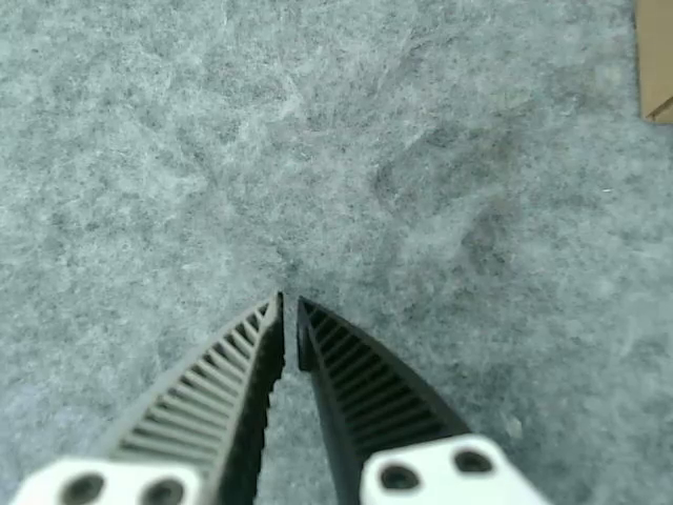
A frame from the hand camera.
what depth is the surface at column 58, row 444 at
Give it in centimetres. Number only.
13.6
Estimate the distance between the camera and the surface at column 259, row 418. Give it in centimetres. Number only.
10.0
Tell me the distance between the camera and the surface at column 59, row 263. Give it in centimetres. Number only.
14.6
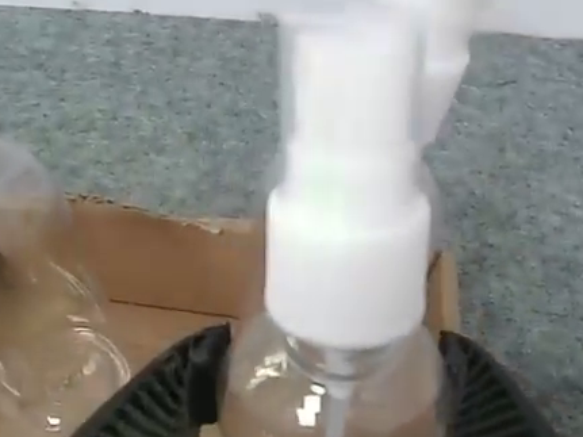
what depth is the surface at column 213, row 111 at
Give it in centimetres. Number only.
35.5
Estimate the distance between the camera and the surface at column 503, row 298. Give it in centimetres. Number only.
26.0
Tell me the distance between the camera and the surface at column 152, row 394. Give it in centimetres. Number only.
10.4
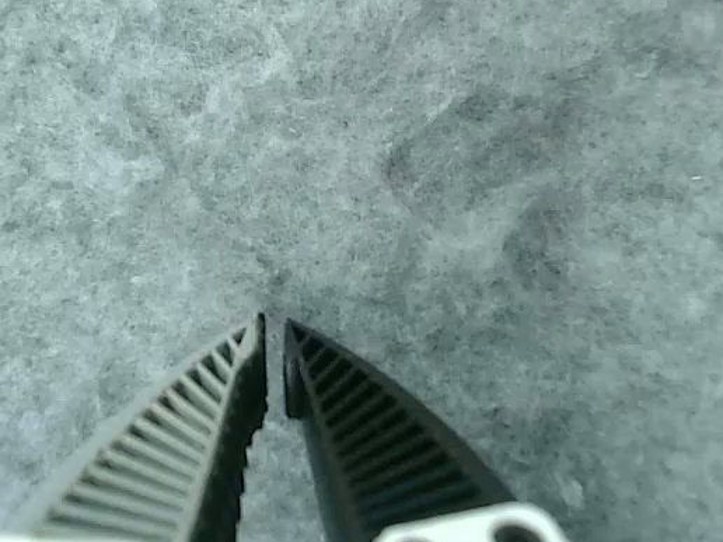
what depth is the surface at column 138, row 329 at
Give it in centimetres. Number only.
14.1
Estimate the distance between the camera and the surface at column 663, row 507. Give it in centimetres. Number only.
13.6
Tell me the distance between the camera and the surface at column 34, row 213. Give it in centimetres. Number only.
14.6
